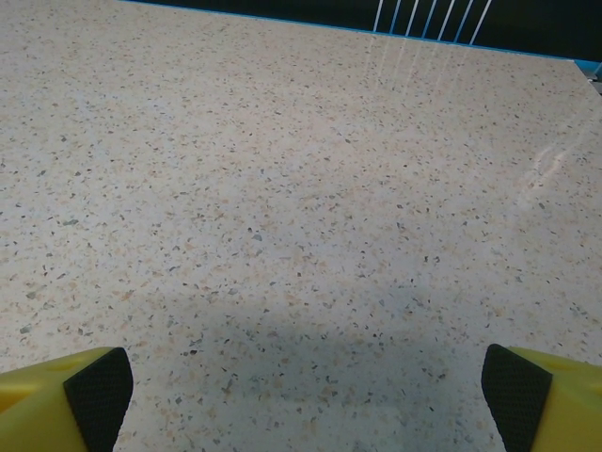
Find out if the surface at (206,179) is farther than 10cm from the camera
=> Yes.
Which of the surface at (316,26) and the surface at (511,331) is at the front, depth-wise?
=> surface at (511,331)
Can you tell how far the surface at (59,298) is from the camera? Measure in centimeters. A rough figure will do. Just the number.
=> 17
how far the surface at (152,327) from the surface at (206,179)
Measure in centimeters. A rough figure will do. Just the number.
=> 10
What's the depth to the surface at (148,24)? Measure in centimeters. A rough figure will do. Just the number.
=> 35
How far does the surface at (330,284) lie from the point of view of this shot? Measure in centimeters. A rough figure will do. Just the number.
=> 19
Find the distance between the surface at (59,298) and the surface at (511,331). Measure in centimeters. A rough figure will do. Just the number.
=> 22
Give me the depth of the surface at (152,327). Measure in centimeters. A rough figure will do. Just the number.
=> 17
